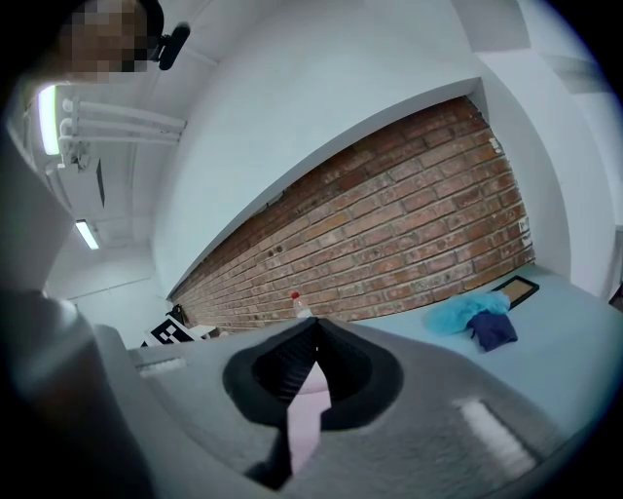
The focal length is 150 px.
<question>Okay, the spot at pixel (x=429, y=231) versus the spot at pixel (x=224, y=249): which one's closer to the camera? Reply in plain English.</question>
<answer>Going with the spot at pixel (x=429, y=231).</answer>
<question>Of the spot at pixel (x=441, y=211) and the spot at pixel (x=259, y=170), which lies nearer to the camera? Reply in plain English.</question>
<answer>The spot at pixel (x=441, y=211) is closer.</answer>
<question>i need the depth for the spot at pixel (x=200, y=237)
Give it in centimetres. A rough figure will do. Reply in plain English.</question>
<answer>Approximately 91 cm.</answer>
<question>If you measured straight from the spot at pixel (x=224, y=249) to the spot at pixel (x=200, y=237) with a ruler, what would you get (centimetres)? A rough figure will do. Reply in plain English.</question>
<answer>Best guess: 20 cm.</answer>
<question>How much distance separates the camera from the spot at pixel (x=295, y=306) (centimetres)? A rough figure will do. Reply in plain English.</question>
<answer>That's 60 cm.</answer>
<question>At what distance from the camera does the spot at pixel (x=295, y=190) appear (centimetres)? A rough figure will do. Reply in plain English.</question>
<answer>65 cm, roughly.</answer>
